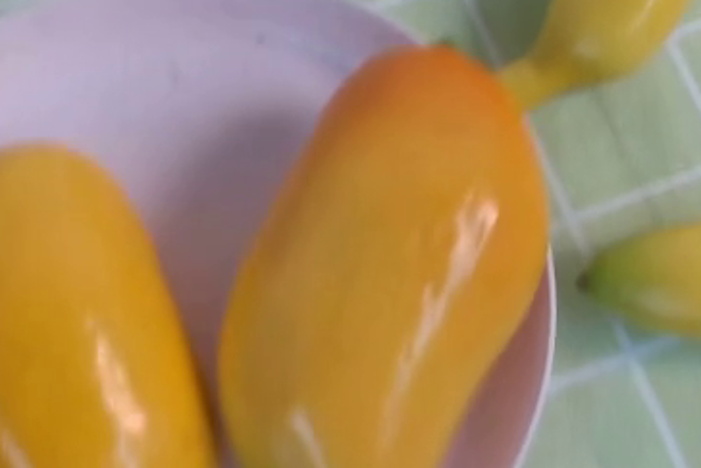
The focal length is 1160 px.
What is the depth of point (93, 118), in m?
0.326
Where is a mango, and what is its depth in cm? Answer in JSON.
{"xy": [388, 282], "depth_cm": 25.0}
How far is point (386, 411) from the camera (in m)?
0.246
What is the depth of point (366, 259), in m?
0.252
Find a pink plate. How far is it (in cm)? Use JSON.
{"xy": [189, 79], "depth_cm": 32.9}
